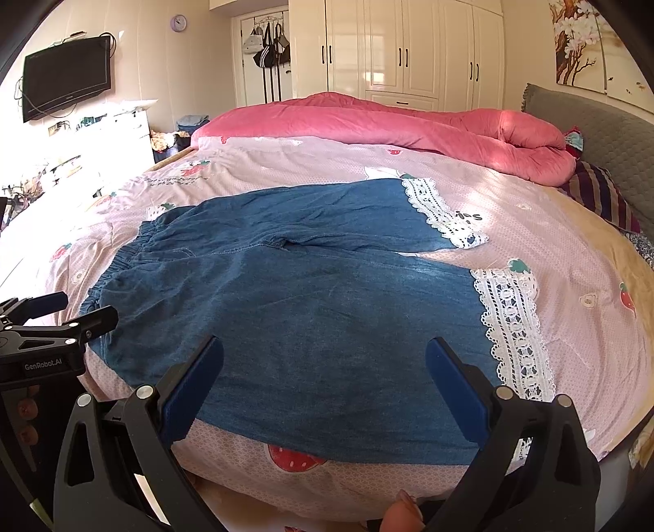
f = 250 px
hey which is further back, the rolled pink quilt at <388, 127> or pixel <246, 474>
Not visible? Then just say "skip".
rolled pink quilt at <388, 127>
